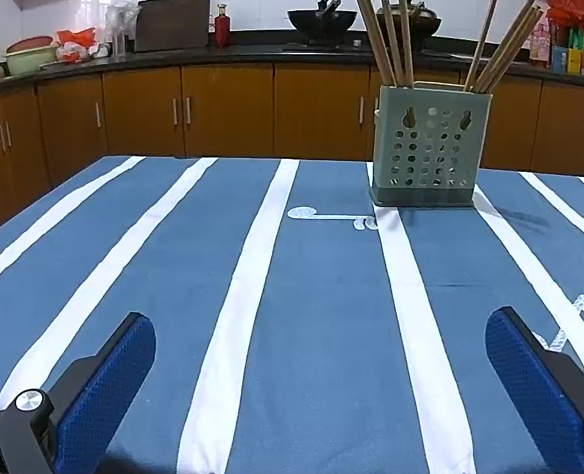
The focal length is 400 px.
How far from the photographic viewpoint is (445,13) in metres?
1.769

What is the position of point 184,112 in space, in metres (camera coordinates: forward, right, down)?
(1.535, -0.446, -0.501)

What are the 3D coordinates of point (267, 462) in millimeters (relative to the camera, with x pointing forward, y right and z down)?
(182, -14, 116)

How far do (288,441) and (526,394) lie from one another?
0.470ft

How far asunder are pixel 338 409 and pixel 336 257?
17.0 centimetres

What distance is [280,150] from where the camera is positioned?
1603 mm

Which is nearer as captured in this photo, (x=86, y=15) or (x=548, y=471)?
(x=548, y=471)

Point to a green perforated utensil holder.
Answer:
(429, 151)

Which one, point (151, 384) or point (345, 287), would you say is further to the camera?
point (345, 287)

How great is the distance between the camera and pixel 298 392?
224mm

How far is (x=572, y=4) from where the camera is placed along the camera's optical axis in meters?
1.530

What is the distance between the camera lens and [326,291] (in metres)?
0.315

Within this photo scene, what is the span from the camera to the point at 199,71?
1.456 m

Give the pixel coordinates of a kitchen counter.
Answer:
(192, 55)

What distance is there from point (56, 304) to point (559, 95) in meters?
1.914

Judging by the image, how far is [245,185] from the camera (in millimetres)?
522

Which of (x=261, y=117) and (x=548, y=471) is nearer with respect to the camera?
(x=548, y=471)

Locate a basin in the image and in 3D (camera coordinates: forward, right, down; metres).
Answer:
(28,55), at (1.634, -1.440, -0.921)

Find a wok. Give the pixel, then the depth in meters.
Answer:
(322,22), 1.508 meters

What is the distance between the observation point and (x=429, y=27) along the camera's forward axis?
152.4 centimetres

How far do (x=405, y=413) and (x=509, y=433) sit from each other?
64 mm
